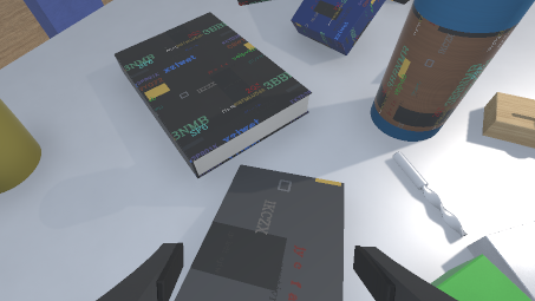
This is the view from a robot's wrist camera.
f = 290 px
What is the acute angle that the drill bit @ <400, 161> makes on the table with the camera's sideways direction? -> 68 degrees
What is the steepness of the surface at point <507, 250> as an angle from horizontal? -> 1 degree
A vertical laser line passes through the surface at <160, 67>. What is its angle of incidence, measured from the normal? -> 0 degrees
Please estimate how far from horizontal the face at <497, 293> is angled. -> 0 degrees
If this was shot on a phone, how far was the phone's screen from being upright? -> 53 degrees
